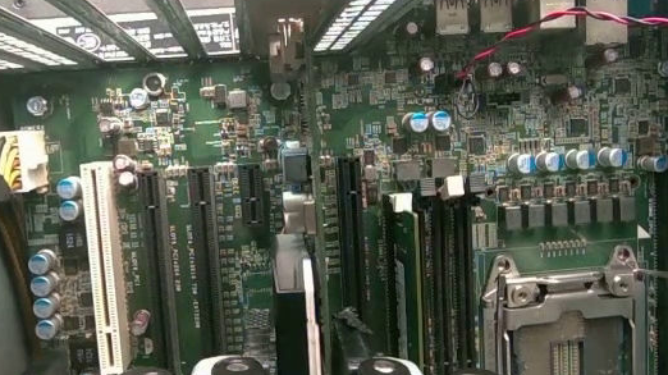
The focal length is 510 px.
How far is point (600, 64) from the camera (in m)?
0.212
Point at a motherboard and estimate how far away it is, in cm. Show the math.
Location: (472, 209)
Edge pixels: (30, 258), (656, 215)
Apparent size = sqrt((656 - 30)**2 + (258 - 215)**2) = 627 px
Actual size ~ 27.2 cm
Depth = focal length * actual size / apparent size = 510 * 27.2 / 627 = 22.1 cm
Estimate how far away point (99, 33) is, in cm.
15.0
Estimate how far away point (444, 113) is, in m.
0.207
